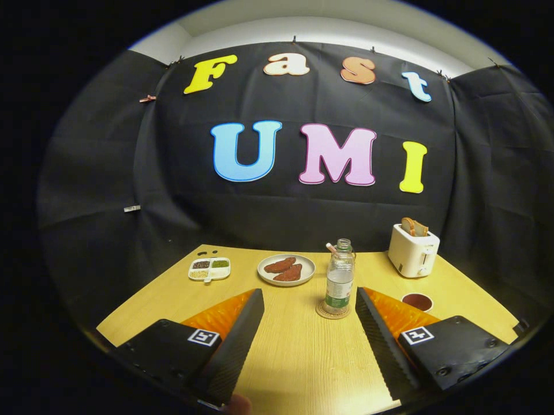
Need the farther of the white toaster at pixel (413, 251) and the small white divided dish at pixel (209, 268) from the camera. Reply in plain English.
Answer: Probably the small white divided dish.
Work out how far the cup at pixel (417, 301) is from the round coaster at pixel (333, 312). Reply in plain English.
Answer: Roughly 0.211 m in a straight line.
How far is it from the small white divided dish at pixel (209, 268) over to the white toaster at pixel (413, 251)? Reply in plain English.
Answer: That's roughly 0.704 m.
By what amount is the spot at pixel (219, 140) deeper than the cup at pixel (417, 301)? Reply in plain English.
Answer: Close to 0.533 m.
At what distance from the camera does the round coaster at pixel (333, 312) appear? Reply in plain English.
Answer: Depth: 0.386 m.
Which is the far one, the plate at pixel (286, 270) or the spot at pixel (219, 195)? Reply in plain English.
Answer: the spot at pixel (219, 195)
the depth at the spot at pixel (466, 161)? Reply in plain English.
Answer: Looks like 0.691 m.
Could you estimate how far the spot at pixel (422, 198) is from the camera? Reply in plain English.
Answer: I'd estimate 0.803 m.
